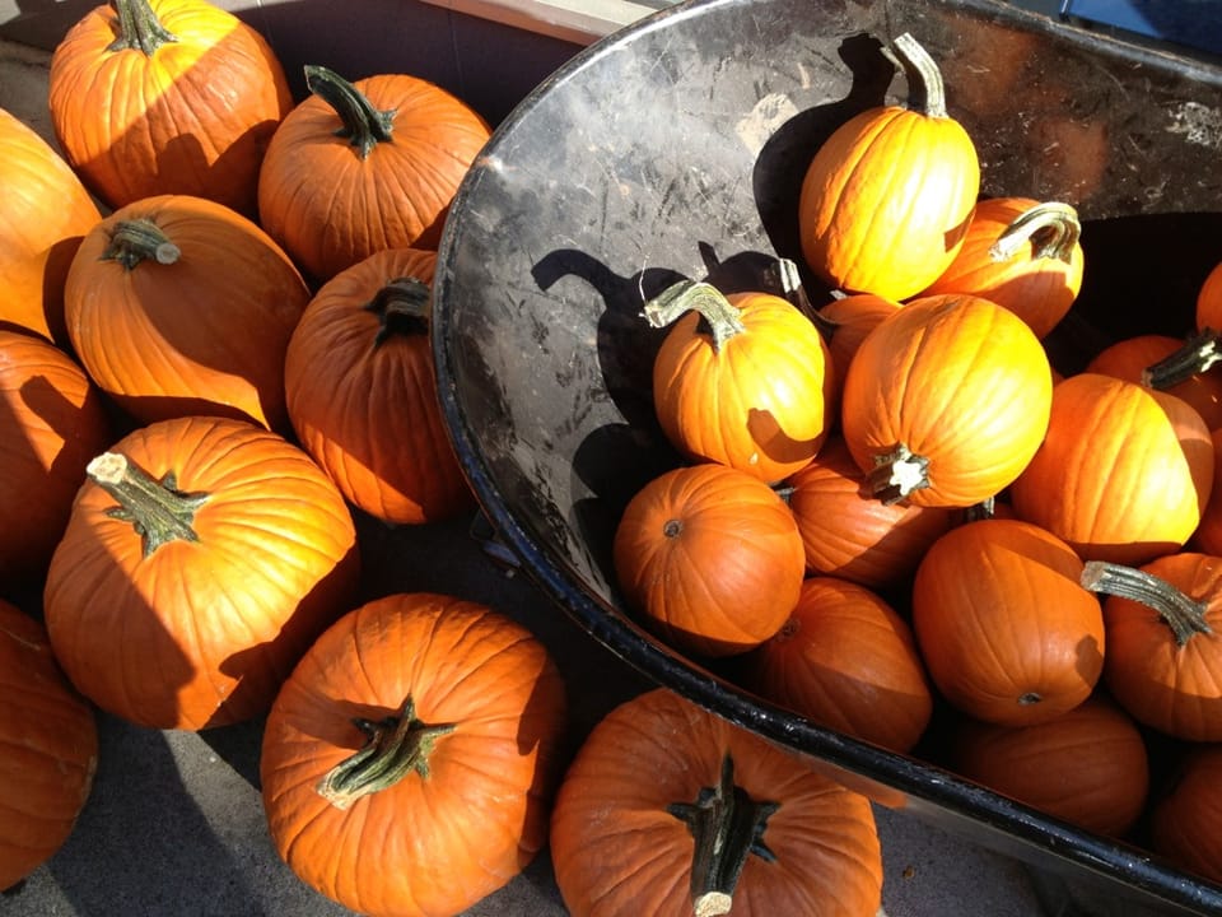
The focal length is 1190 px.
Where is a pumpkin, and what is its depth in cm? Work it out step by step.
Position in the image: (196, 572)
Edge pixels: (92, 699), (298, 450)
Size in pixels = sqrt((298 - 92)^2 + (699 - 450)^2) = 323 px
True size: about 27.0 cm
Distance from the camera = focal length * true size / size in pixels = 1190 * 27.0 / 323 = 99.5 cm
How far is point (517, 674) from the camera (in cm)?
96.0
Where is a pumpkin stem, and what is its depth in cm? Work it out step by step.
Position in the image: (382, 757)
Edge pixels: (323, 797), (452, 724)
Size in pixels = sqrt((452 - 323)^2 + (797 - 724)^2) = 148 px
True size: about 10.7 cm
Distance from the camera = focal length * true size / size in pixels = 1190 * 10.7 / 148 = 86.0 cm
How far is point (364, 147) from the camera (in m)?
1.158
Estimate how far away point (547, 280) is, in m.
0.920
